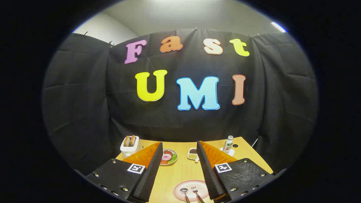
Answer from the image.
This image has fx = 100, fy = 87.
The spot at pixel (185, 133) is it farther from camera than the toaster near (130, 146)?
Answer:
yes
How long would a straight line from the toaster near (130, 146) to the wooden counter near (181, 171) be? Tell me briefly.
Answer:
Looks like 36.8cm.
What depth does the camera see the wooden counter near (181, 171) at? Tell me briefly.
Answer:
Close to 42.3cm.
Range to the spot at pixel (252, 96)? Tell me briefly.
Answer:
Approximately 70.8cm.
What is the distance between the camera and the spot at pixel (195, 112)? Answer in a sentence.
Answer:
The depth is 75.5cm.
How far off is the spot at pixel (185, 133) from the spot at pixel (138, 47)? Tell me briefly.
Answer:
Roughly 99.3cm.
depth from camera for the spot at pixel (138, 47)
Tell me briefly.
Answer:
Approximately 68.0cm.
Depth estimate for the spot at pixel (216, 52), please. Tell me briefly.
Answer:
About 66.1cm.
